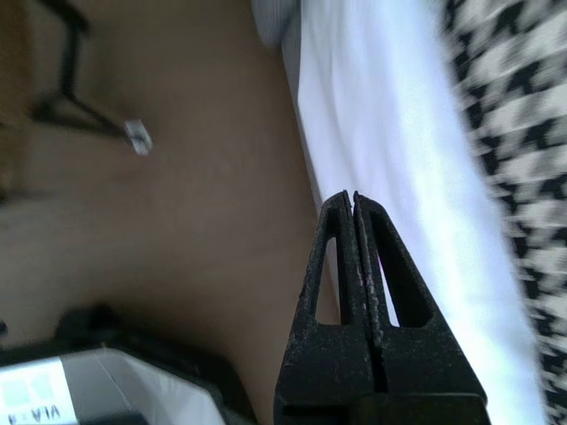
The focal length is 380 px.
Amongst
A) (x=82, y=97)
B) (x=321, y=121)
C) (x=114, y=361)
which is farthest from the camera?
(x=82, y=97)

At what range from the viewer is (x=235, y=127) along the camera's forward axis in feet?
2.56

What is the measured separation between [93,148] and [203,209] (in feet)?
0.76

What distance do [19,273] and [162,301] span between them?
271mm

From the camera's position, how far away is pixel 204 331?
2.675 ft

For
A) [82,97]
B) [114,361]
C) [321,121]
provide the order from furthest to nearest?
[82,97]
[114,361]
[321,121]

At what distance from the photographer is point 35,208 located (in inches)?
29.76

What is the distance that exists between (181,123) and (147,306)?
375 mm

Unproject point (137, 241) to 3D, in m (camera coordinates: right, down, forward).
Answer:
(-0.286, 0.058, 0.779)

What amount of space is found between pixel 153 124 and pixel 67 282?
355 mm

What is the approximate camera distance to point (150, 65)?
78.9 cm

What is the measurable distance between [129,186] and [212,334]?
346 mm

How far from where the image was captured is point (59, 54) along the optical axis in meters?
0.75

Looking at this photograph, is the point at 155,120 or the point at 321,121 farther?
the point at 155,120

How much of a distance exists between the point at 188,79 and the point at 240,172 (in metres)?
0.22

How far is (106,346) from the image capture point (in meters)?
0.59

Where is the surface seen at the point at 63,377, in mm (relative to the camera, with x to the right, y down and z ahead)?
(-320, 241, 578)

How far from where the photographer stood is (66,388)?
58.2 centimetres

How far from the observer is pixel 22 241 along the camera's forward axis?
0.76 m

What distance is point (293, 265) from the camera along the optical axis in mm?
816

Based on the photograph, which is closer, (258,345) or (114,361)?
(114,361)

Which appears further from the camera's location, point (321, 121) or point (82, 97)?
point (82, 97)

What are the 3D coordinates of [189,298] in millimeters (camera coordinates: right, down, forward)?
(-191, 177, 802)
